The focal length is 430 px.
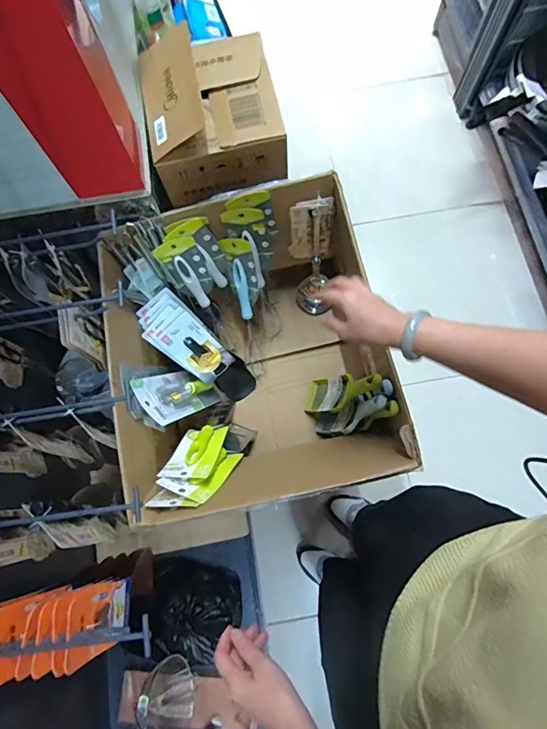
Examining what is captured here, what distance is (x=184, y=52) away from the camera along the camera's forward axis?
2.167ft

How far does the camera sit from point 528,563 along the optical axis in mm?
266

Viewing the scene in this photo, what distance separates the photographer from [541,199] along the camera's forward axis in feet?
4.168

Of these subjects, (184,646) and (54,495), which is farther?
(184,646)

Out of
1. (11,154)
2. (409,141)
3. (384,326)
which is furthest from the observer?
(409,141)

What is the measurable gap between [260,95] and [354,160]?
3.381 ft

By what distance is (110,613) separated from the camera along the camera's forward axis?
570 mm

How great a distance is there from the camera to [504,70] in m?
1.392

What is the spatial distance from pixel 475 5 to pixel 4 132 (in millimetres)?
1652

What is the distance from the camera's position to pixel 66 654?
473mm

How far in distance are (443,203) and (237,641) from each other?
61.23 inches

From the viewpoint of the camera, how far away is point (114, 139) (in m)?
0.569

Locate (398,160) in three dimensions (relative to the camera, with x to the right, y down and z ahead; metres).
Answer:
(0.475, -0.772, 1.618)

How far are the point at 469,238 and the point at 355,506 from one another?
966 millimetres

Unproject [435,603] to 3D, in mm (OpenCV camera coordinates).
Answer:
(129, 189, 339)

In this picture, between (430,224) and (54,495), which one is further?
(430,224)

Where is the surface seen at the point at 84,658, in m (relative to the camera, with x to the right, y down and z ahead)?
(-0.212, 0.329, 0.479)

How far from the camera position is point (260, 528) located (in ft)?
4.010

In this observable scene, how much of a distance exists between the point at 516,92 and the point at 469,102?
10.61 inches

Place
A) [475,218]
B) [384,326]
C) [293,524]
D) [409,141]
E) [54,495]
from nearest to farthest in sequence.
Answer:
1. [384,326]
2. [54,495]
3. [293,524]
4. [475,218]
5. [409,141]

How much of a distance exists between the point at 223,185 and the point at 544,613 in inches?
28.52

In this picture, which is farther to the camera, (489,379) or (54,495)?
(54,495)

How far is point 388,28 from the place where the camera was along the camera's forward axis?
1712 mm
